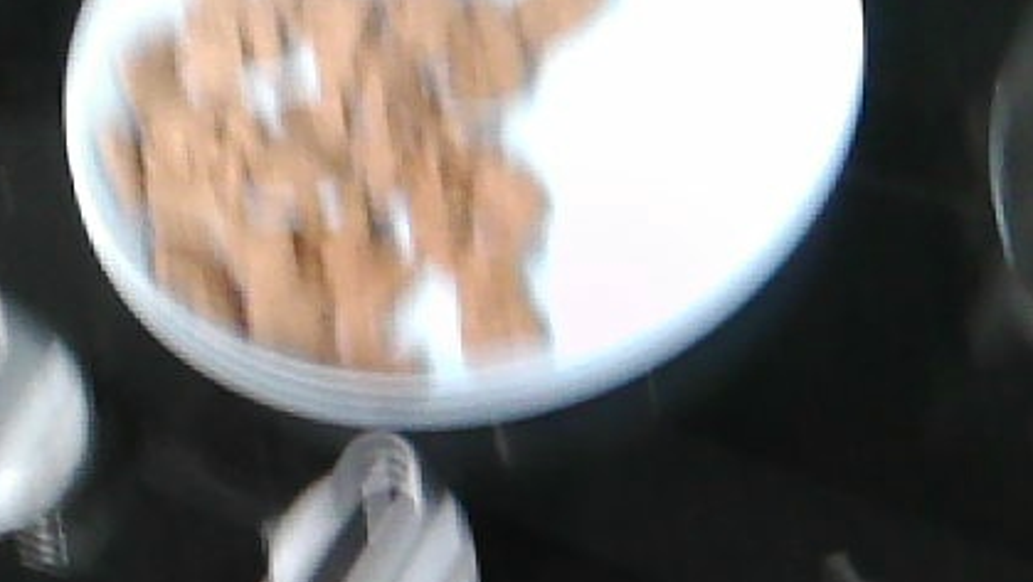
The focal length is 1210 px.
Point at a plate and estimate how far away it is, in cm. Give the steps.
Location: (681, 129)
Endpoints: (65, 109), (856, 109)
Span in the image = 856 - 65 = 791 px
Actual span ≈ 18.7 cm
Depth = focal length × actual span / span in the image = 1210 × 18.7 / 791 = 28.6 cm
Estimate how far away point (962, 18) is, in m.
0.295
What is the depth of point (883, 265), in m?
0.273
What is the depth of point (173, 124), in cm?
29.8
